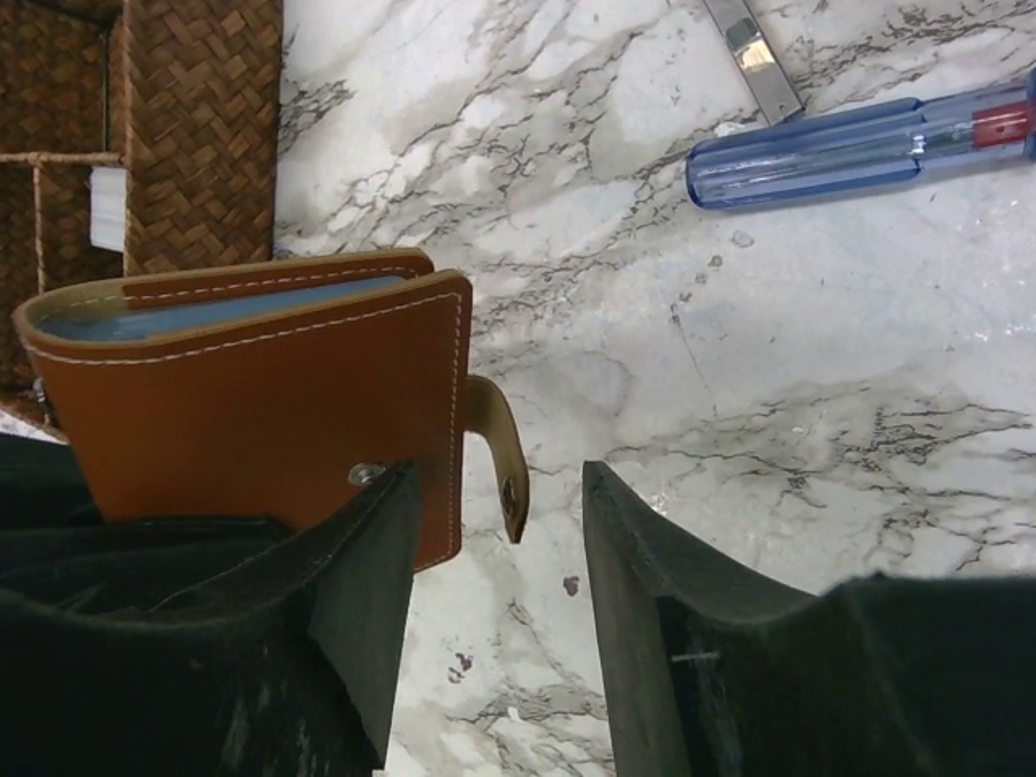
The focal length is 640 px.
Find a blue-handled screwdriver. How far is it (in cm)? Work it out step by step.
Pixel: (858, 149)
Endpoints: (856, 109), (874, 191)
Apparent size = √((874 - 856)² + (191 - 109)²) = 84 px
True size ≈ 2.4 cm
Distance = focal length × true size / apparent size = 640 × 2.4 / 84 = 18.3 cm
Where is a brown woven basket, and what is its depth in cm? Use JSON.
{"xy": [203, 131], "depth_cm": 30.9}
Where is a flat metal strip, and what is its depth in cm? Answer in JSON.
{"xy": [753, 55], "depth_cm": 20.3}
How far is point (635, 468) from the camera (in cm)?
25.0
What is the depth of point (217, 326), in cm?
10.8
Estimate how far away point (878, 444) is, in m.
0.20
